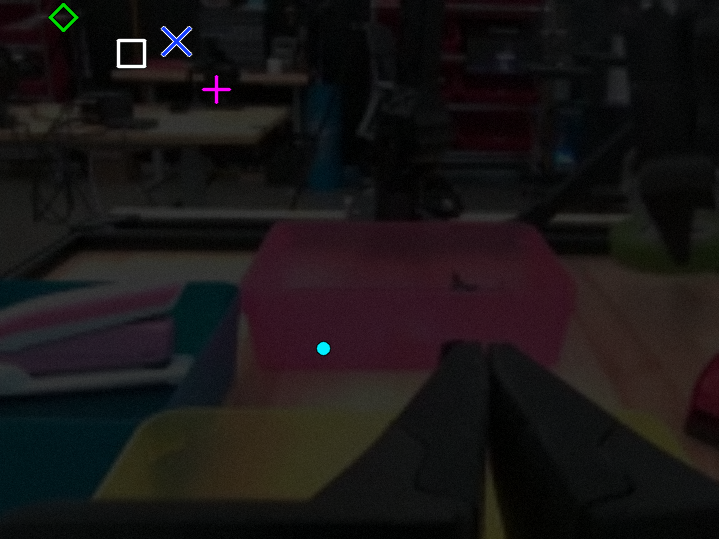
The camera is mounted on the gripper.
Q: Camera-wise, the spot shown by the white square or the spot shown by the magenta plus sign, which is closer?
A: the spot shown by the magenta plus sign
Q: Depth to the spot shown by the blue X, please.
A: 465cm
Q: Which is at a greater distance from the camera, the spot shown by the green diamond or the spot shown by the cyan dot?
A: the spot shown by the green diamond
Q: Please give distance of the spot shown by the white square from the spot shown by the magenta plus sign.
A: 240cm
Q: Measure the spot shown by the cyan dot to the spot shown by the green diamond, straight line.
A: 446cm
